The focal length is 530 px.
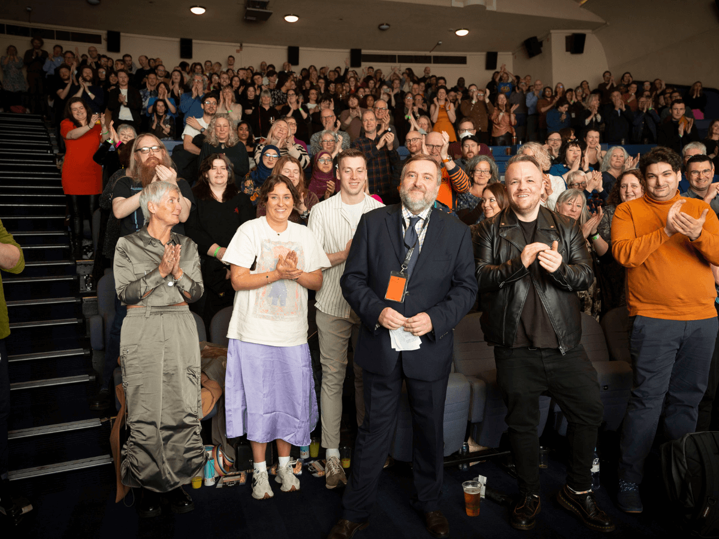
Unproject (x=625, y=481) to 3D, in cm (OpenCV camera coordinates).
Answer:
(123, 99, 240)

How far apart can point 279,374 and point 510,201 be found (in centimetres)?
136

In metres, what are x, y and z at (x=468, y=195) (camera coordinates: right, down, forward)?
(0.78, -0.53, 3.72)

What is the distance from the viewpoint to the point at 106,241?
10.6 feet

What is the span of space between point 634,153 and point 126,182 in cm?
755

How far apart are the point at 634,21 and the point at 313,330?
11.6m

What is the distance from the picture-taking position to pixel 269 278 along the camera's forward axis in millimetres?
2413

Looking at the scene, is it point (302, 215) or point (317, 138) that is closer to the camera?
point (302, 215)

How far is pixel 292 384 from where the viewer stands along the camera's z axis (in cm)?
258

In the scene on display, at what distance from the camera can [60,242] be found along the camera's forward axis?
4.78 m

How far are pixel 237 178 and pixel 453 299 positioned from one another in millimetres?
2566

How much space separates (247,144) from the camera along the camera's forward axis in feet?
18.7

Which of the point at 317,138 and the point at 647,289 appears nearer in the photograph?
the point at 647,289

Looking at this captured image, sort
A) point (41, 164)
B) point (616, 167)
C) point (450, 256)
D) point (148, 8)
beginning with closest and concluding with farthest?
point (450, 256) < point (616, 167) < point (41, 164) < point (148, 8)

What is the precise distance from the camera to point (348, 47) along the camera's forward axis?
13002 millimetres

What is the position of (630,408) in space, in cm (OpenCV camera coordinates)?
(126, 65, 240)

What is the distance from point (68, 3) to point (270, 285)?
1047 cm

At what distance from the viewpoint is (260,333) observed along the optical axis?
2491mm

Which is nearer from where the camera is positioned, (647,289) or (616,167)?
(647,289)

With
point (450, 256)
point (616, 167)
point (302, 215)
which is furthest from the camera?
point (616, 167)

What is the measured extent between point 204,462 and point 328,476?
2.00 feet

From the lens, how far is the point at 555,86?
11485 mm

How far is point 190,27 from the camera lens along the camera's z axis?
1159 cm
